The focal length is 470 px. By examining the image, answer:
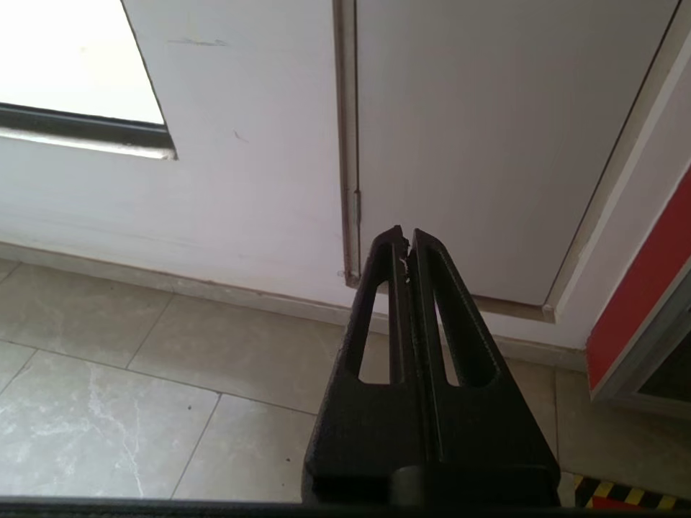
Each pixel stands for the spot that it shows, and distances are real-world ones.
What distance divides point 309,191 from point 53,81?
2.131ft

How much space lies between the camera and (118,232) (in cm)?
135.7

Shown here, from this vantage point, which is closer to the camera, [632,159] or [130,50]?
[632,159]

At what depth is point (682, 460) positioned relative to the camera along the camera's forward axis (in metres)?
1.074

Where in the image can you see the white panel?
(479, 144)

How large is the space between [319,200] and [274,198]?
11.0 cm

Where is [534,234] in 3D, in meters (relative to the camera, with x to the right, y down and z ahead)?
(0.421, -0.054, 1.026)

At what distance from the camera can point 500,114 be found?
2.798ft

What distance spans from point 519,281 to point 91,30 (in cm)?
109.8

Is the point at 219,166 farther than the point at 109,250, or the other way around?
the point at 109,250

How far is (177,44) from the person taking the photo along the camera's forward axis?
0.891m

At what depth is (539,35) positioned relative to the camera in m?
0.741

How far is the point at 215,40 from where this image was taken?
2.843 ft

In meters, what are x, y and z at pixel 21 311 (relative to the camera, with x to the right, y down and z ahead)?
(-0.981, 0.161, 1.458)

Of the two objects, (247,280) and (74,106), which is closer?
(74,106)

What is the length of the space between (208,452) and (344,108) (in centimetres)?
85.9

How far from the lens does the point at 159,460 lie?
1.131 m

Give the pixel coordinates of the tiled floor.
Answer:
[83,402]

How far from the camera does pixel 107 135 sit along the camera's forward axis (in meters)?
1.150
